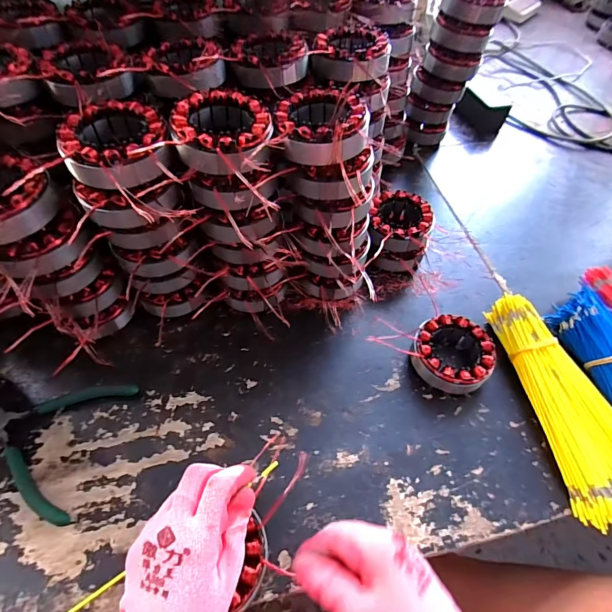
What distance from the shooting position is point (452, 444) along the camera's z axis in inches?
15.99

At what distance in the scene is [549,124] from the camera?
2.610ft

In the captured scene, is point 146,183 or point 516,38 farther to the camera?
point 516,38

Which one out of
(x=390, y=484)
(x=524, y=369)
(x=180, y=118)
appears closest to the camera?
(x=180, y=118)

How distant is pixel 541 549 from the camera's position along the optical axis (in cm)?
83.4

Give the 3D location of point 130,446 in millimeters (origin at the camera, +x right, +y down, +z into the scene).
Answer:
(-175, 140, 389)

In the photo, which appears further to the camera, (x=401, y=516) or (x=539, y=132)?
(x=539, y=132)

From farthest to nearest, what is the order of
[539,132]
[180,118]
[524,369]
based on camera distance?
[539,132] → [524,369] → [180,118]

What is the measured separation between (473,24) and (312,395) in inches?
22.04

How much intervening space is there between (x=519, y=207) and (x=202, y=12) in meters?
0.562

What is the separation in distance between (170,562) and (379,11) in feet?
2.093

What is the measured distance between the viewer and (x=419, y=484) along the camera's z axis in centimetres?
38.0

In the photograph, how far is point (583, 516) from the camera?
1.208 ft

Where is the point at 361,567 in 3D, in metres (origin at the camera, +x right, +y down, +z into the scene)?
(0.039, 0.186, 0.276)

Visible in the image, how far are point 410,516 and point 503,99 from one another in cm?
85.3

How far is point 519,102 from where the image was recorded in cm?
82.7

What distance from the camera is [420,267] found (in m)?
0.541

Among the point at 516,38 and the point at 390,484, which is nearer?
the point at 390,484

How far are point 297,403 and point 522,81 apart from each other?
0.930m

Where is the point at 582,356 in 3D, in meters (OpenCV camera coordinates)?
(0.323, 0.059, 0.454)

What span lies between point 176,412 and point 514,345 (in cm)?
38.5

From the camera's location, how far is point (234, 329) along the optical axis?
477mm

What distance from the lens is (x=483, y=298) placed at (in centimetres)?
50.8
